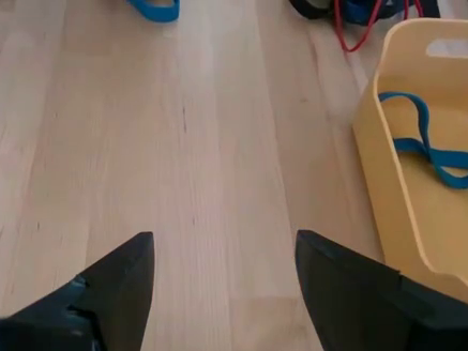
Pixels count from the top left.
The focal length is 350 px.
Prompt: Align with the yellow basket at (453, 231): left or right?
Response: right

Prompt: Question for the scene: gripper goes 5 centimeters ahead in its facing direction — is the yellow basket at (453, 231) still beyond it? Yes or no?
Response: yes

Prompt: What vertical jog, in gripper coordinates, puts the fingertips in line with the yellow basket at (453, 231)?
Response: down: 6.0 centimeters

